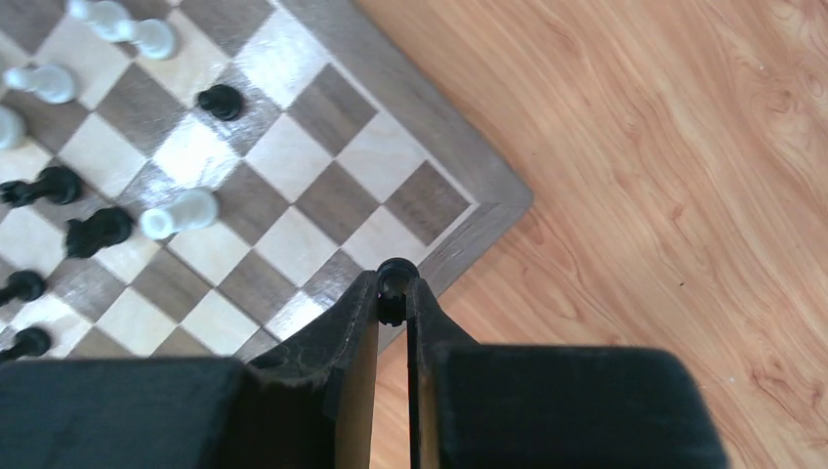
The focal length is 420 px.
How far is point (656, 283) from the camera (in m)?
0.24
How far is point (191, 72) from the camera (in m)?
0.18
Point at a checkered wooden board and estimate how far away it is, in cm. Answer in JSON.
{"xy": [340, 197], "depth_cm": 20.0}
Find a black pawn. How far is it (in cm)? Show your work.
Pixel: (220, 100)
Endpoints: (212, 114), (229, 87)
Size in the image = √((229 − 212)² + (114 − 87)²) = 32 px
Actual size ≈ 1.4 cm
Depth = focal length × actual size ÷ size in the image = 420 × 1.4 ÷ 32 = 18.4 cm
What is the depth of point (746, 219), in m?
0.23
